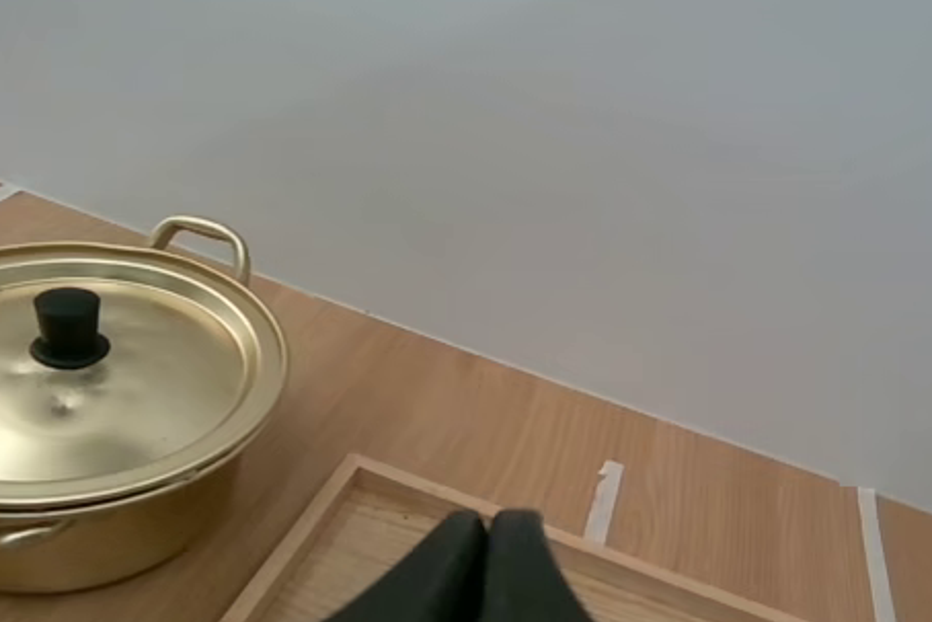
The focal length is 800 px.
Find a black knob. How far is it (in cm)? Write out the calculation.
Pixel: (68, 343)
Edge pixels: (69, 288), (69, 368)
Size in pixels = 368 - 288 = 80 px
Actual size ≈ 3.2 cm
Distance from the camera = focal length × actual size / size in pixels = 800 × 3.2 / 80 = 32.0 cm
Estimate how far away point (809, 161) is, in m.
0.425
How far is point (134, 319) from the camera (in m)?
0.356
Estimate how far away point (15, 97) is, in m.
0.511
